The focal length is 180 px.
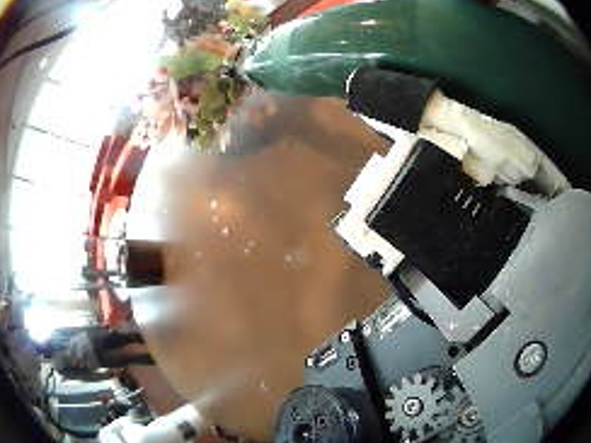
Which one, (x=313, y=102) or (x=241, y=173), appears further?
(x=241, y=173)

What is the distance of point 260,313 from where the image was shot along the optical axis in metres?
0.251

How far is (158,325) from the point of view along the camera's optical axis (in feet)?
1.226

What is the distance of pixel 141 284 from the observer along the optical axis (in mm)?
333

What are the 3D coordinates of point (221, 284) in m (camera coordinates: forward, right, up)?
(0.286, -0.123, -0.106)

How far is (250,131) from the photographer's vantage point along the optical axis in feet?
0.959

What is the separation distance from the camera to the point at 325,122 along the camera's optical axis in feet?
0.768

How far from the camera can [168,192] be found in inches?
15.35

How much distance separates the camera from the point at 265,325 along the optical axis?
246 mm

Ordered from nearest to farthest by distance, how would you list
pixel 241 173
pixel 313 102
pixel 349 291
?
pixel 349 291 → pixel 313 102 → pixel 241 173

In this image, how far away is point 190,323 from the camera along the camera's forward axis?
31.7cm

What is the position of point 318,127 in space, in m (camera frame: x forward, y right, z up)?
(0.238, 0.033, 0.134)

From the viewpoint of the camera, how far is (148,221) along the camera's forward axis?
42.6 cm

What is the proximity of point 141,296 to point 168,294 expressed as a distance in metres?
0.189

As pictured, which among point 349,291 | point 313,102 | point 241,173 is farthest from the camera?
point 241,173

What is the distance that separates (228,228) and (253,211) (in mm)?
55

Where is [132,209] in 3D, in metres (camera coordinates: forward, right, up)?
(0.502, -0.572, 0.033)

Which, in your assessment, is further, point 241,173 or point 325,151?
point 241,173

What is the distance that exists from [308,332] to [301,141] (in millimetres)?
262

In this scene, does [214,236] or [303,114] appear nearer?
[303,114]

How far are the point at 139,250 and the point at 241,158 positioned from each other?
32.2 centimetres

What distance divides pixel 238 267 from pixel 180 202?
217mm

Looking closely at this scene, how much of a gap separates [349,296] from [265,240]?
0.135m
